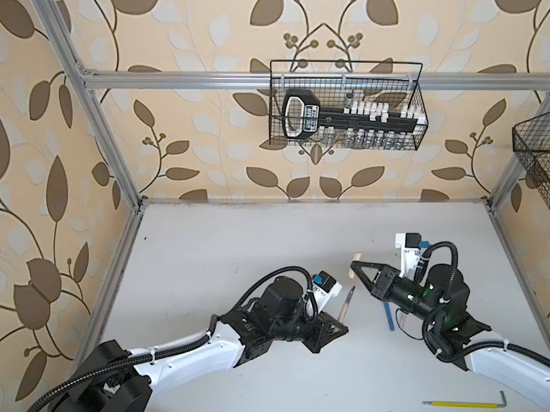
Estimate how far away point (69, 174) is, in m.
0.915
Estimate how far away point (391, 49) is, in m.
0.885
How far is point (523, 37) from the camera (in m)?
0.868
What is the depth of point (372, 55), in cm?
89.9
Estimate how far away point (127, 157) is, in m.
1.138
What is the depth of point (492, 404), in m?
0.824
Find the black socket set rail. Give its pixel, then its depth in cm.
(362, 123), 83.5 cm
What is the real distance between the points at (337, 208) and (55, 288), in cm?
81.2
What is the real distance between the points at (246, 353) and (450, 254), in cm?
36.7
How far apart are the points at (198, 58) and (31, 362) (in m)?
0.776
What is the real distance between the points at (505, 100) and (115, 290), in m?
1.166
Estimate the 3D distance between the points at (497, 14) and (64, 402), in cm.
107.3
